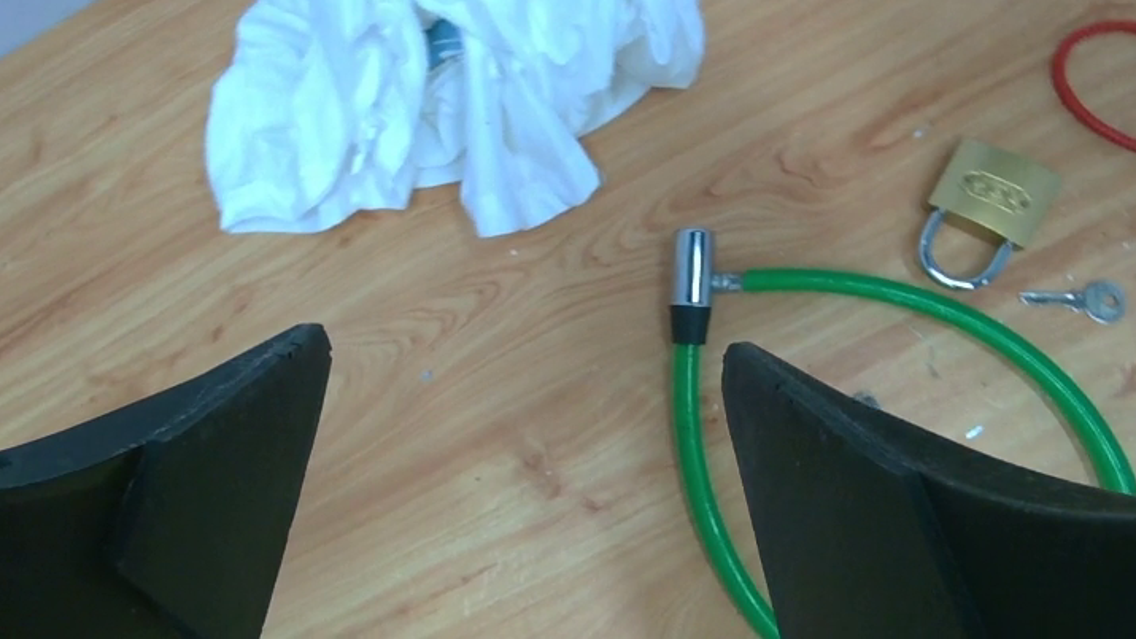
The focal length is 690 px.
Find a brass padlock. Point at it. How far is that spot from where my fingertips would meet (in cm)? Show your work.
Where the fingertips would meet: pixel (523, 350), depth ≈ 14.9 cm
Brass padlock: pixel (993, 189), depth ≈ 32.5 cm
Ahead = object depth − fingertip depth = 32.5 − 14.9 = 17.6 cm
Right of the fingertips ≈ 22.4 cm
Down from the fingertips ≈ -5.4 cm
Total distance = √(ahead² + right² + down²) = √(17.6² + 22.4² + (-5.4)²) = 29.0 cm
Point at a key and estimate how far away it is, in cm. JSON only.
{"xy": [1101, 301], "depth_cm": 32.1}
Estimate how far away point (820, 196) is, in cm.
35.6
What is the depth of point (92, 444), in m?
0.083
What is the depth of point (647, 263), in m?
0.368
